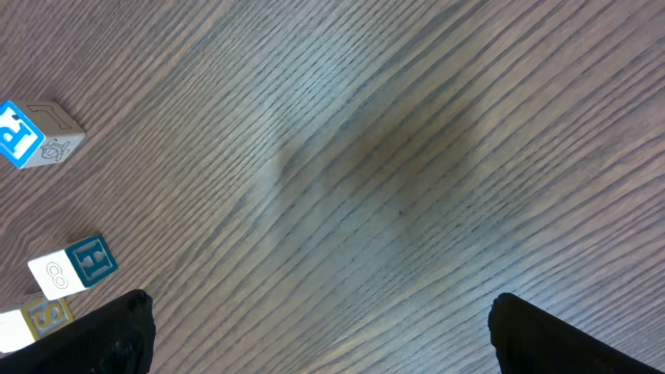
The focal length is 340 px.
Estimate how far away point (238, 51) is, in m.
0.20
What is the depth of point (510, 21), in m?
0.18
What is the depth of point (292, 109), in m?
0.21
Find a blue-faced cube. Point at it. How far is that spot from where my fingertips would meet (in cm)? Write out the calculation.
Where the fingertips would meet: pixel (328, 309), depth ≈ 9.5 cm
Blue-faced cube: pixel (43, 134), depth ≈ 20.3 cm
Forward = object depth - fingertip depth = 20.3 - 9.5 = 10.8 cm
Right of the fingertips ≈ -17.4 cm
Down from the fingertips ≈ -6.6 cm
Total distance = √(forward² + right² + down²) = √(10.8² + (-17.4)² + (-6.6)²) = 21.5 cm
